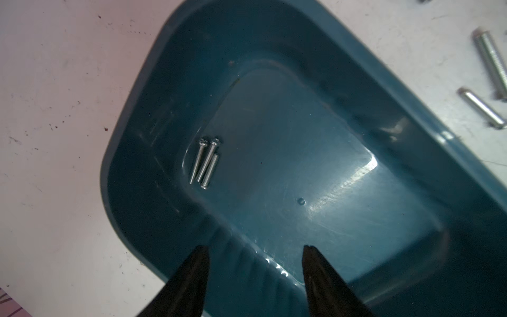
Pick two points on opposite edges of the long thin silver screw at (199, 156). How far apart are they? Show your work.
True size ≈ 3.5 cm
Edges: (195, 176), (204, 139)
Size in pixels = √((204 − 195)² + (176 − 139)²) = 38 px
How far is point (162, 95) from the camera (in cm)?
9.5
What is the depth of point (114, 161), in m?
0.101
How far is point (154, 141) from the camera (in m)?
0.119
